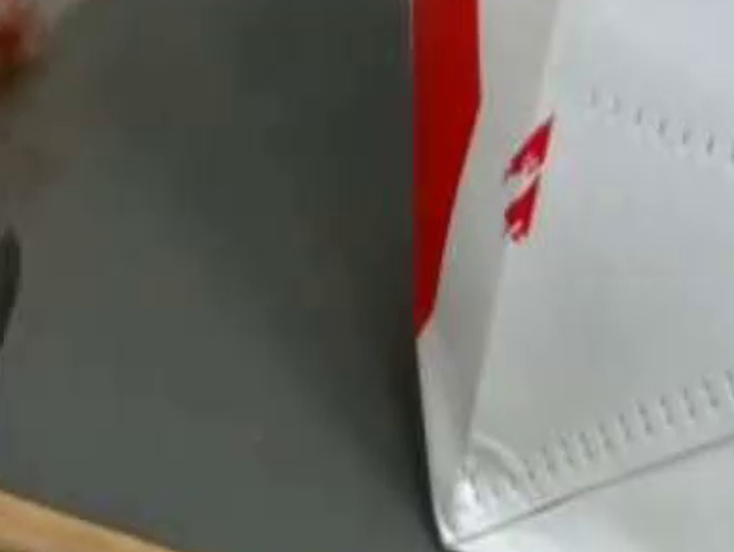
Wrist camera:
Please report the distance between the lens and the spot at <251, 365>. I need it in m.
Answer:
Approximately 0.282 m.
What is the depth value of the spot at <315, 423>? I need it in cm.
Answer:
Approximately 26.8 cm.
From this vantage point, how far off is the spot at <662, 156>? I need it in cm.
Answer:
Approximately 19.8 cm.
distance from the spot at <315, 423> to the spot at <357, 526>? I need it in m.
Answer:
Approximately 0.032 m.
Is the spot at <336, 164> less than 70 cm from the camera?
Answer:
Yes.
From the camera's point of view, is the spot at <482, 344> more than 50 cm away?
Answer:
No.
